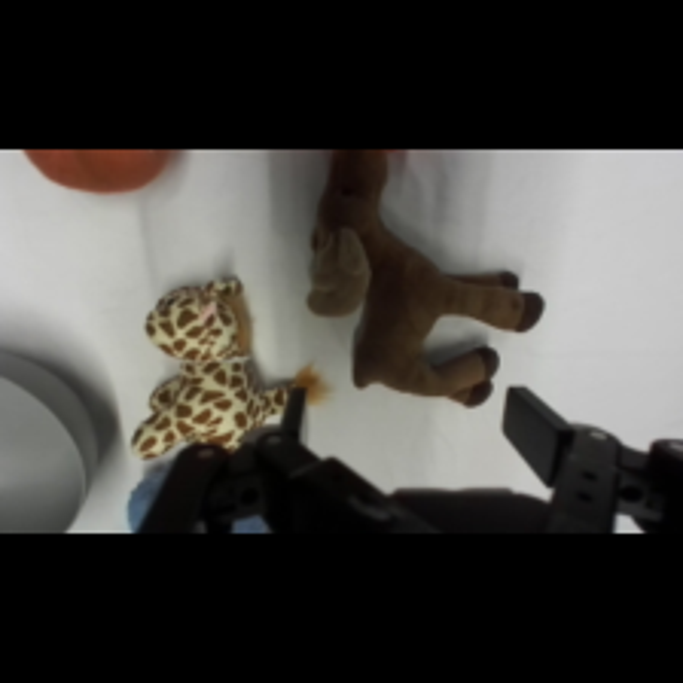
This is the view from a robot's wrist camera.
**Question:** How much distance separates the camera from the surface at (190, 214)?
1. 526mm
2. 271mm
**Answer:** 2

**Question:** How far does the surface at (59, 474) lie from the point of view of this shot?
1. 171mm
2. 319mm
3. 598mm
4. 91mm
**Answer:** 2

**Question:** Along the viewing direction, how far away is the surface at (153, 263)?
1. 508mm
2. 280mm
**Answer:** 2

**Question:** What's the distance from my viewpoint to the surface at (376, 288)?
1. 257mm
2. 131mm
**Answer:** 1

